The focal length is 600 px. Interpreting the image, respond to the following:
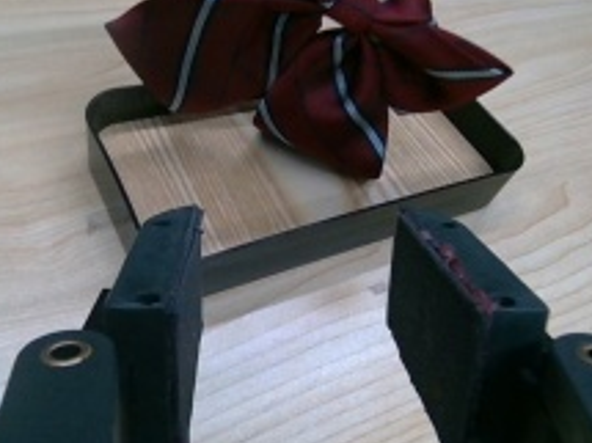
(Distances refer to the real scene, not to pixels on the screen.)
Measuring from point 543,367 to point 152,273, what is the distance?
0.167ft

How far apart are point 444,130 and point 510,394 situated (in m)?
0.275

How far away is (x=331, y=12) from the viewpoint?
0.226 meters

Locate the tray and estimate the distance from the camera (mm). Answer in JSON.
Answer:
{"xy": [304, 240], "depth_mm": 246}

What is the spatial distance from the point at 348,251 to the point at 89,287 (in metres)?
0.115

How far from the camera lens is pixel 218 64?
9.59 inches

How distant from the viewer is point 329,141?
0.266 metres

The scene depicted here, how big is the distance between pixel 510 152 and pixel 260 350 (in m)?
0.170

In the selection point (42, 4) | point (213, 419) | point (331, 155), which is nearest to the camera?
point (213, 419)

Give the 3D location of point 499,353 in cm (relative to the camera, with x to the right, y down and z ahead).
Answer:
(2.5, 1.6, 7.6)

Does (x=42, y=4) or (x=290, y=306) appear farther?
(x=42, y=4)

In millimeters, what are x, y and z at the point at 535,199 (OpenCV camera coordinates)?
(128, -12, 335)

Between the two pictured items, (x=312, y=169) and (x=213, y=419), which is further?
(x=312, y=169)

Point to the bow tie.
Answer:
(318, 34)

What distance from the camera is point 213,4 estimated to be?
223 mm

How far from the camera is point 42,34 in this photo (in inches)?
12.40

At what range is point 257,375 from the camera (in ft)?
0.744

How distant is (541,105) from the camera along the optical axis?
395 millimetres

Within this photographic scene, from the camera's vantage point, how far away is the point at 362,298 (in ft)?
0.862
